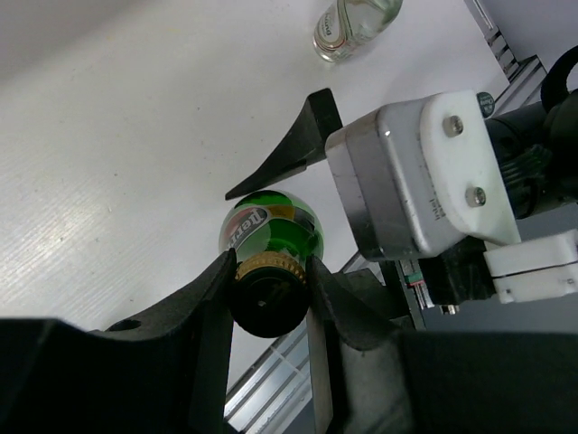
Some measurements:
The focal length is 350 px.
Operator: Is the spot at (167,135) less than 330mm from the camera?
A) Yes
B) No
Robot: B
Operator: Check if the spot at (274,72) is closer to camera than the spot at (396,20).
A) No
B) Yes
Robot: B
Operator: Say how far the spot at (51,86) is from the spot at (107,119).
A) 41mm
B) 62mm
C) 28mm
Robot: B
Operator: If I'm looking through this camera, how far away is the spot at (107,119)?
A) 391mm
B) 965mm
C) 614mm
D) 249mm
Robot: A
Operator: Compute the norm of the vector from the spot at (182,221) to the spot at (274,72).
A) 226mm
B) 107mm
Robot: A
Operator: Checking: how far is the spot at (51,86) from my camera right now?
A) 371mm
B) 1369mm
C) 712mm
Robot: A
